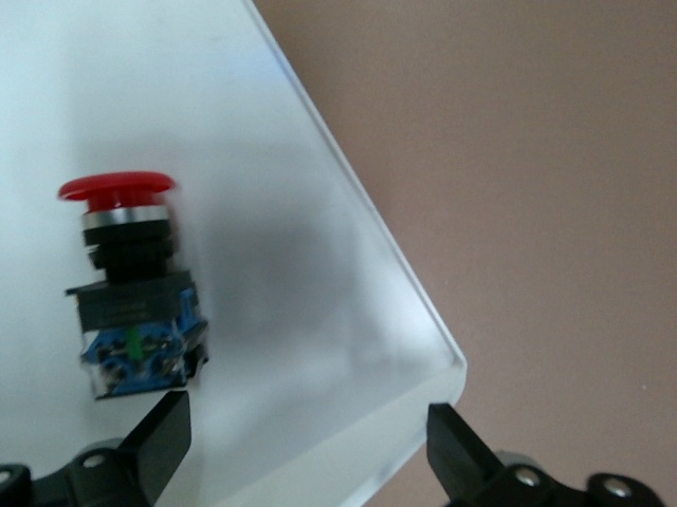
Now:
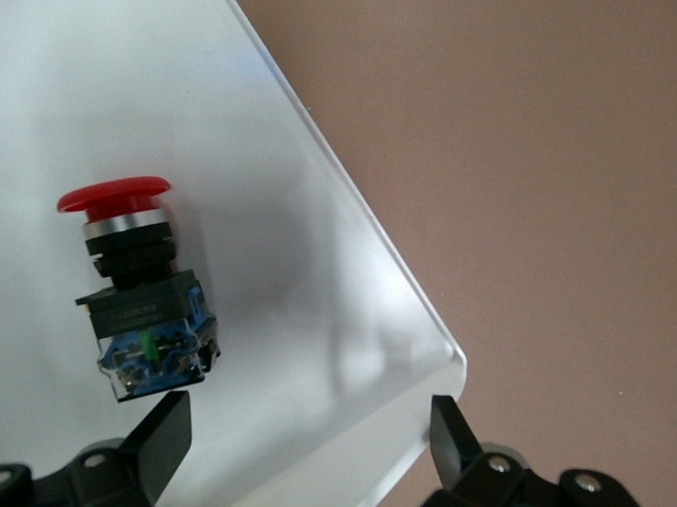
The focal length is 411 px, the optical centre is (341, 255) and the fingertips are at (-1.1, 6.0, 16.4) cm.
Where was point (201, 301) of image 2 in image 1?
[194, 304]
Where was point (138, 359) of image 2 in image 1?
[121, 357]
